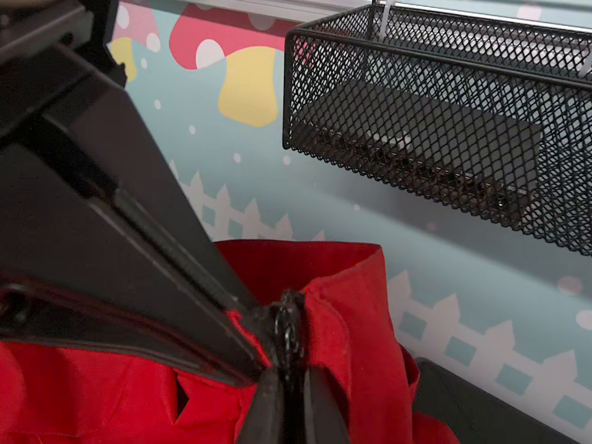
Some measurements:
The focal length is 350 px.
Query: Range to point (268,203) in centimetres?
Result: 53.9 centimeters
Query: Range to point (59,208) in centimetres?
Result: 6.8 centimeters
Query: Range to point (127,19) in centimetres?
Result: 55.2 centimeters
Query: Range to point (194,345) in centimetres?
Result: 9.1 centimeters
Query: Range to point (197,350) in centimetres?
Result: 9.3 centimeters
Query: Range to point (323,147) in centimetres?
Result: 25.7 centimeters
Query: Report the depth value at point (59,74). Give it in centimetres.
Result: 7.5 centimeters
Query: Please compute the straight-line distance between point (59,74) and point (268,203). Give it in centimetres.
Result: 46.4 centimeters
